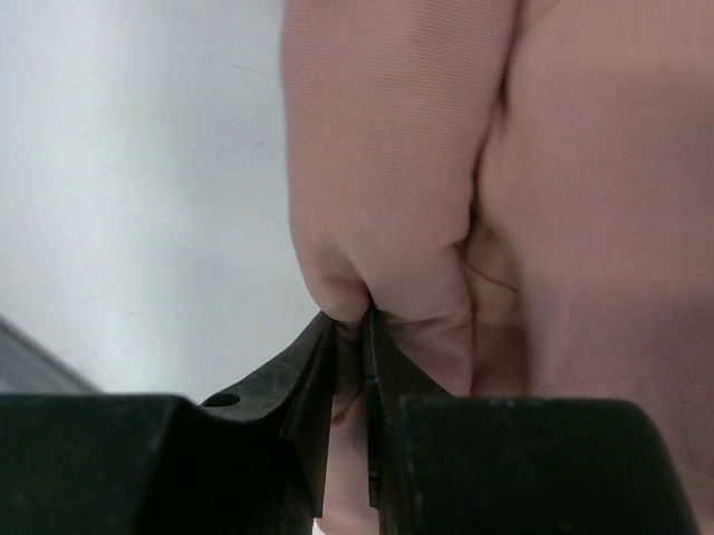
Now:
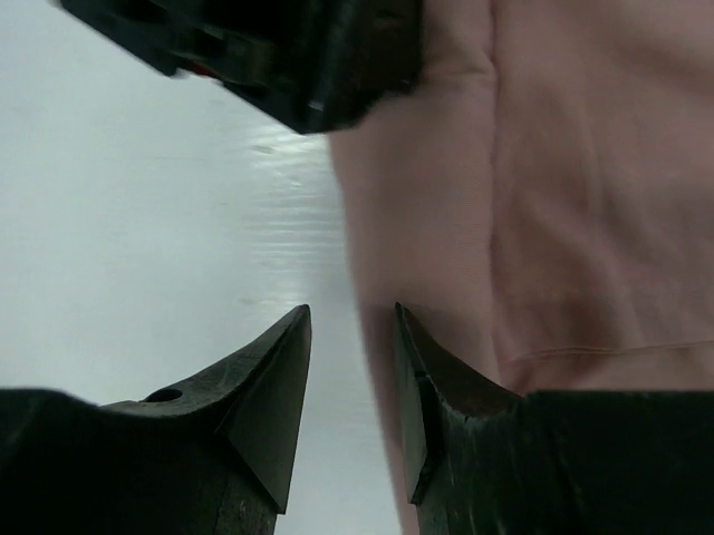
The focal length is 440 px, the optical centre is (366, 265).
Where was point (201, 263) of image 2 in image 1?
[259, 206]
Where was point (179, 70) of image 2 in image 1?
moved
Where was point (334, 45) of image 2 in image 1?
moved
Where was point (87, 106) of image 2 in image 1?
out of view
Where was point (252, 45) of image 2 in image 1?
moved
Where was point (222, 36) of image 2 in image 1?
moved
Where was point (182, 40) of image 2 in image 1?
moved
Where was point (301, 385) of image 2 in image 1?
on the gripper
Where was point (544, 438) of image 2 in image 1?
on the gripper
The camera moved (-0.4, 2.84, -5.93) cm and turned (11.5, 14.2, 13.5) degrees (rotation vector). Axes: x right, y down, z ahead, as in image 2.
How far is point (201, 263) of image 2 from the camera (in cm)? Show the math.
Same point in image 1: (259, 206)
Lens distortion: small
Without the rotation = (259, 206) rotated by (-11.5, -14.2, -13.5) degrees = (133, 336)
Disparity in y = 336 - 263 = 73 px
Pixels from centre = 336 - 265 = 71 px
Depth = (focal length · move down - pixels from centre · move ahead) / disparity = (440 · 2.84 - 71 · (-5.93)) / 73 = (1249.6 - (-421.03)) / 73 = 1670.63 / 73 = 22.9 cm
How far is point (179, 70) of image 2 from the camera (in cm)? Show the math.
Same point in image 1: it moved, so can't triangulate
Depth ≈ 9.6 cm
